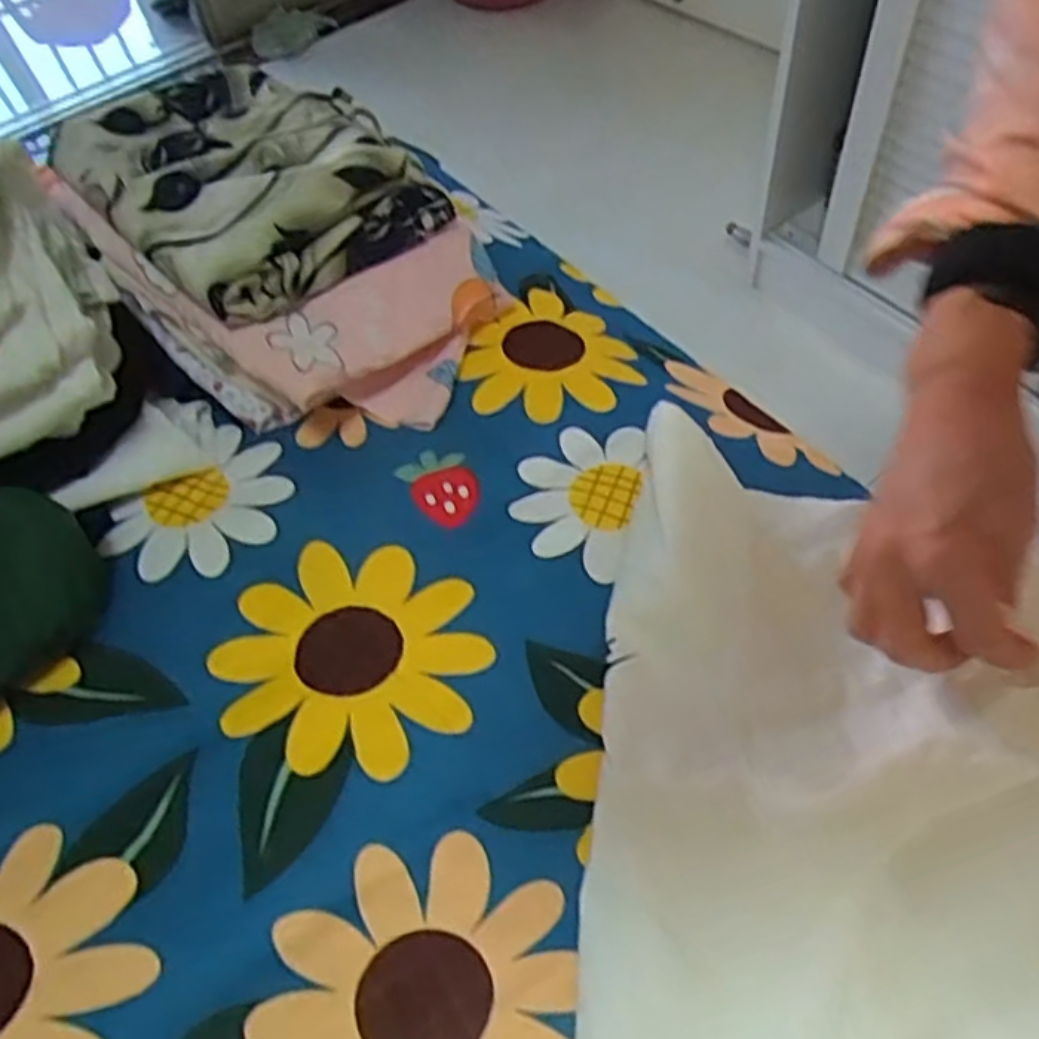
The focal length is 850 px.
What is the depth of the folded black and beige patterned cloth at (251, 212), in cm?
58.9
